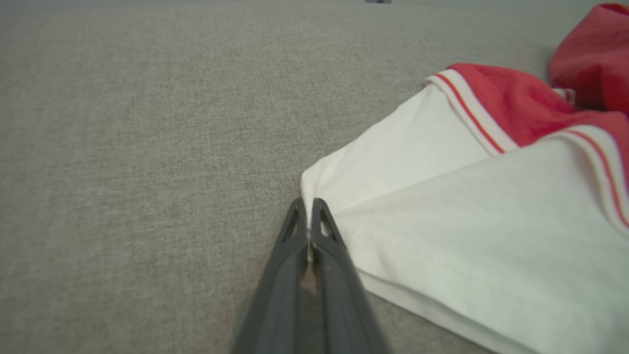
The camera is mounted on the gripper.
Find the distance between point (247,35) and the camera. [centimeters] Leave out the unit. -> 16.1
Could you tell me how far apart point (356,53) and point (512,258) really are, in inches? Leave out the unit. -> 5.8
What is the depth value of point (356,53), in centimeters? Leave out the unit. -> 16.3
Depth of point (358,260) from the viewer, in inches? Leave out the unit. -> 3.4
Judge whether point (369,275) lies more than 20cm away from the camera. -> no
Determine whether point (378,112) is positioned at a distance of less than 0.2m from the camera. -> yes
